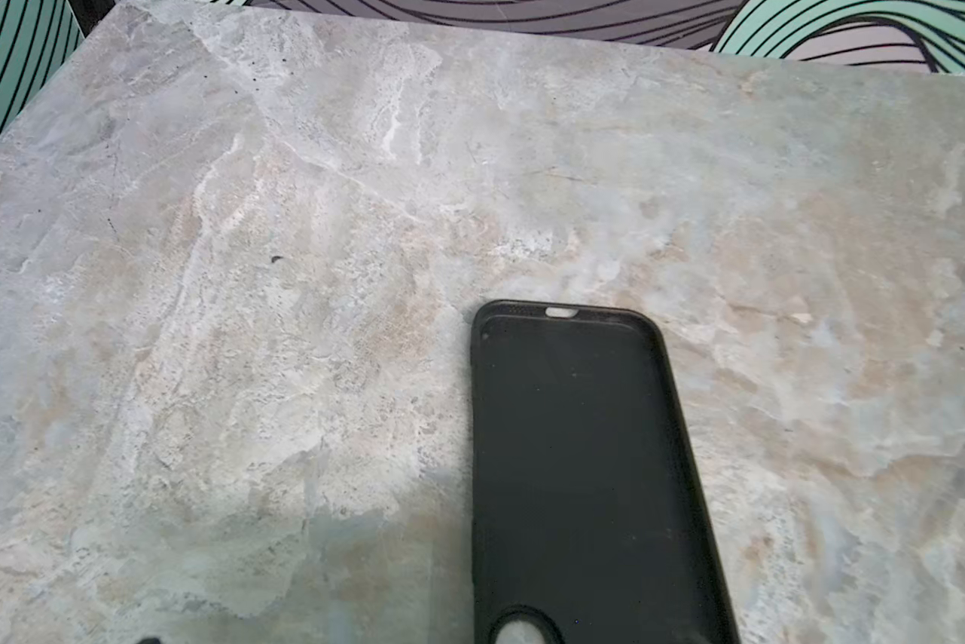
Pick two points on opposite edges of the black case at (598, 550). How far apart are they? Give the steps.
Physical span ≈ 7.8 cm
Endpoints: (472, 554), (715, 548)
Span in the image = √((715 − 472)² + (554 − 548)²) = 243 px
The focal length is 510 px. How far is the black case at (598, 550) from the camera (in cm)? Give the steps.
Distance = focal length × physical span ÷ span in the image = 510 × 7.8 ÷ 243 = 16.4 cm
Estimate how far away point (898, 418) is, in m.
0.193
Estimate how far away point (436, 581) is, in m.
0.156
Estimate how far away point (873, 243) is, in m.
0.244
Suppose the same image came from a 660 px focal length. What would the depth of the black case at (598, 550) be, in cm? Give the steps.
Distance = focal length × physical span ÷ span in the image = 660 × 7.8 ÷ 243 = 21.2 cm
